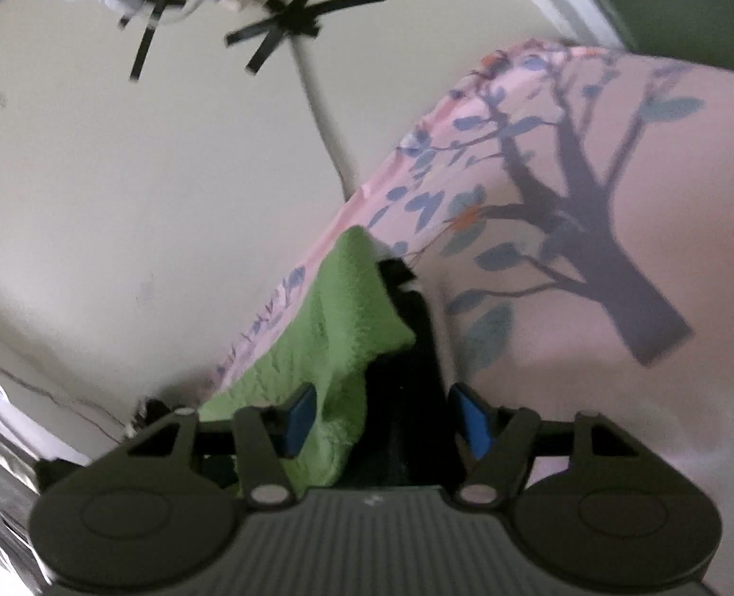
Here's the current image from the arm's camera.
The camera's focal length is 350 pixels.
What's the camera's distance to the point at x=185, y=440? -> 7.1 centimetres
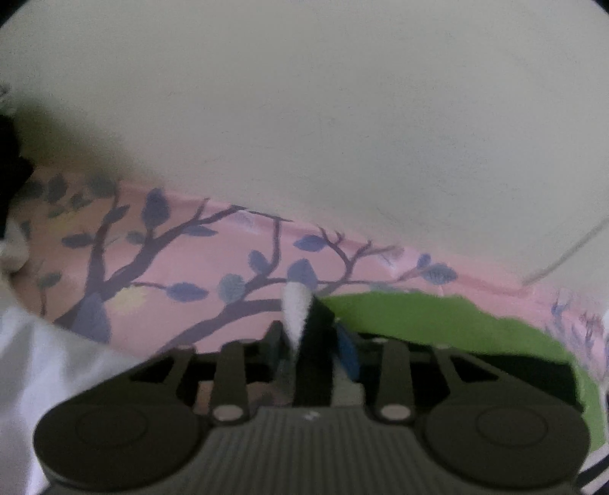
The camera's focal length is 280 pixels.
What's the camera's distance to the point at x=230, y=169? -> 23.3 centimetres
